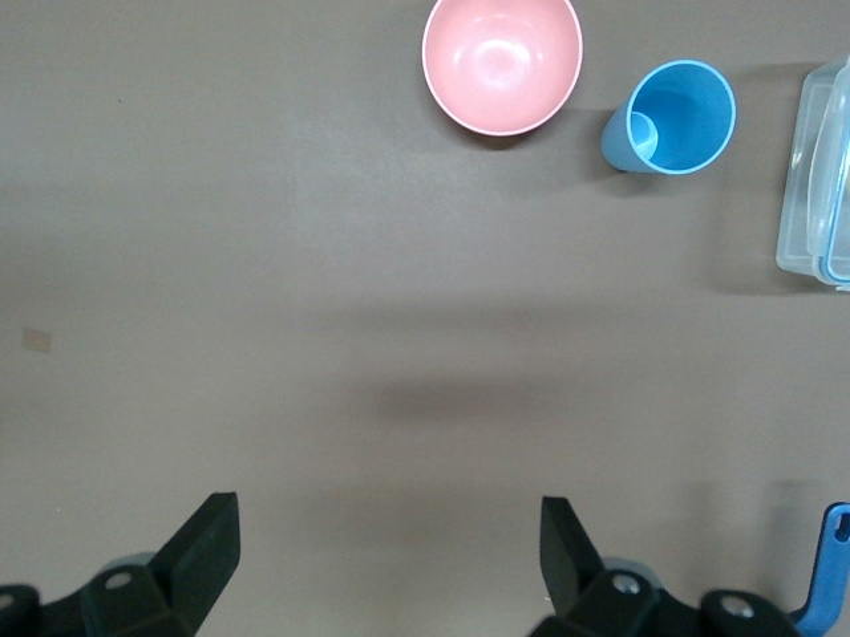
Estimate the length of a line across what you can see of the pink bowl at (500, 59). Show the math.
Real span ≈ 13.2 cm
Edge pixels: (424, 67), (579, 67)
Span in pixels = 579 − 424 = 155 px
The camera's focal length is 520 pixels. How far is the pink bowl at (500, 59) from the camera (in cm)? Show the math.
Distance from the camera = focal length × real span / span in pixels = 520 × 13.2 / 155 = 44.3 cm
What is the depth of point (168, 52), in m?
0.481
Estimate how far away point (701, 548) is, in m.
0.566
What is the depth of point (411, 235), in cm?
50.9
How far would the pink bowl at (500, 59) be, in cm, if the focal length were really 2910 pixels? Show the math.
Distance from the camera = focal length × real span / span in pixels = 2910 × 13.2 / 155 = 247.8 cm
